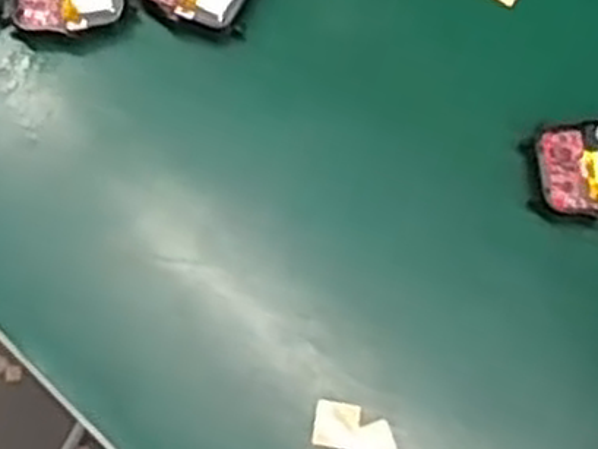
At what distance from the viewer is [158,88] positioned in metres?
0.417

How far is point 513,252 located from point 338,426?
94mm

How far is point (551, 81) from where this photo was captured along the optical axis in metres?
0.417

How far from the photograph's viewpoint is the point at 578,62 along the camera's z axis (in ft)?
1.372

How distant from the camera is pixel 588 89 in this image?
417mm

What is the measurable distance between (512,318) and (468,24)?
0.377 feet

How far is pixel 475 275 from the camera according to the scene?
40.8cm

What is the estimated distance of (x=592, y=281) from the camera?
402 millimetres

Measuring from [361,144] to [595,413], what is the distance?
0.132 m

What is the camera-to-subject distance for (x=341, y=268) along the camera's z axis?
0.418 m

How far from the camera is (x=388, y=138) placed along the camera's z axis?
0.417m

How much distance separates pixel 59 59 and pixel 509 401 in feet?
0.695

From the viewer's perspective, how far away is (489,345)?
1.326 ft

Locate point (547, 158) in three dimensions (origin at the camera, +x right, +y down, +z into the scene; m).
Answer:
(0.092, -0.024, 0.397)

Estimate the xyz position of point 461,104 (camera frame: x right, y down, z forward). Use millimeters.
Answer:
(62, -46, 414)

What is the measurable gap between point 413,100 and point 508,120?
0.122ft

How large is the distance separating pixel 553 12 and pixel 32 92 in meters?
0.203

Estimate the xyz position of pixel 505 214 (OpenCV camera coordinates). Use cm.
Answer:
(7.8, -0.4, 40.9)
